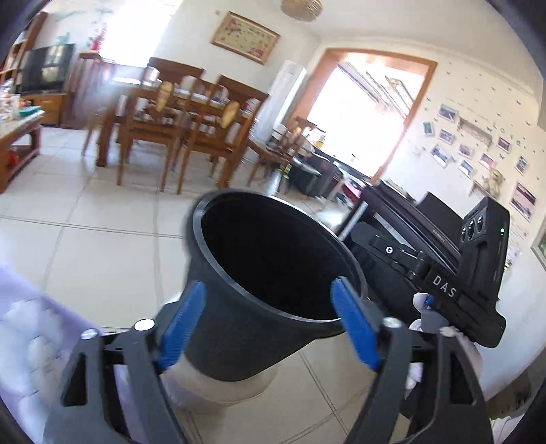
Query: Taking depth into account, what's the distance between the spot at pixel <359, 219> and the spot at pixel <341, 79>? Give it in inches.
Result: Around 130.1 inches, point to point.
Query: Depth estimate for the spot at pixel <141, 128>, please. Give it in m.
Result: I'd say 1.234 meters.
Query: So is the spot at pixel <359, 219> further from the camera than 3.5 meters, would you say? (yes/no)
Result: no
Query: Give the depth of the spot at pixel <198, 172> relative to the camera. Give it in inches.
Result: Looks like 82.0 inches.
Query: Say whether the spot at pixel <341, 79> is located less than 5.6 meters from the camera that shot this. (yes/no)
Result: yes
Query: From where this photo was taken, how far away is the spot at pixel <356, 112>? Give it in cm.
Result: Approximately 372.8 centimeters.
